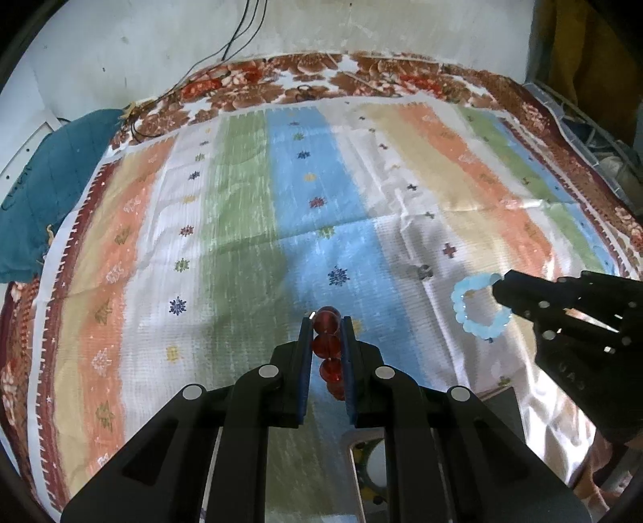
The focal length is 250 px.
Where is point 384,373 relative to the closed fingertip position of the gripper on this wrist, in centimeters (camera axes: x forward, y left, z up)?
(-5.6, -2.0, -0.1)

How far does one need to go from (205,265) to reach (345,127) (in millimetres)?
363

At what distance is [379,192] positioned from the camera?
0.33m

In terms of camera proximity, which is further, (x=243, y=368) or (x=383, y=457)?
(x=243, y=368)

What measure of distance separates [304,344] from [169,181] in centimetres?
41.8

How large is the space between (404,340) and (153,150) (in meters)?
0.63

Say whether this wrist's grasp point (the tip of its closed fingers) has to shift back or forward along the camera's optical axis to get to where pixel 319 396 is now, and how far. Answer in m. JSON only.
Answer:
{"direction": "forward", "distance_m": 0.070}

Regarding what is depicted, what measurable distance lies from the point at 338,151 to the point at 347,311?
27.6 centimetres

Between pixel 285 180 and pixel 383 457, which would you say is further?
pixel 285 180

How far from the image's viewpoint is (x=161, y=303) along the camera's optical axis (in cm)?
24.3

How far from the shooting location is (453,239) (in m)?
0.29

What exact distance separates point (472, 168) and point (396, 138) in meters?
0.16

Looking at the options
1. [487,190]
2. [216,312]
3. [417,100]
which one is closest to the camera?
[216,312]

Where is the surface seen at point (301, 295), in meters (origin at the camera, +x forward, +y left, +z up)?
(0.257, 0.025, -0.031)

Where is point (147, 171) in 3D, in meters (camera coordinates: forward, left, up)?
(0.384, 0.368, 0.194)

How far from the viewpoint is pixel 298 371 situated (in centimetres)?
7.7

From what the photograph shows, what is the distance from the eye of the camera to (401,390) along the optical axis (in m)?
0.07

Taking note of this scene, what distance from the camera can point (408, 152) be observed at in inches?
15.35

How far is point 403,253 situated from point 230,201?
0.24 metres

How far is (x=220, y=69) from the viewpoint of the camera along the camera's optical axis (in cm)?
55.7

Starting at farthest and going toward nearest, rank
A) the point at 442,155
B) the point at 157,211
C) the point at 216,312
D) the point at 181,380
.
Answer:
1. the point at 442,155
2. the point at 157,211
3. the point at 216,312
4. the point at 181,380

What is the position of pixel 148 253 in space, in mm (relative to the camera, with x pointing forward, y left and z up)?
(280, 248, 17)

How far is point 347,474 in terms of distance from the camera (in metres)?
0.16

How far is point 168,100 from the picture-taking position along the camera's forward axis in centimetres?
53.0

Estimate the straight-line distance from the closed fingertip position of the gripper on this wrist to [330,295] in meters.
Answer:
0.13

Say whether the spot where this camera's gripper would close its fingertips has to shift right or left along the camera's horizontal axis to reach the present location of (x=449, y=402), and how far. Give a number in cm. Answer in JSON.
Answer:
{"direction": "right", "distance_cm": 3.7}

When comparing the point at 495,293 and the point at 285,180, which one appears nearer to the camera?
the point at 495,293
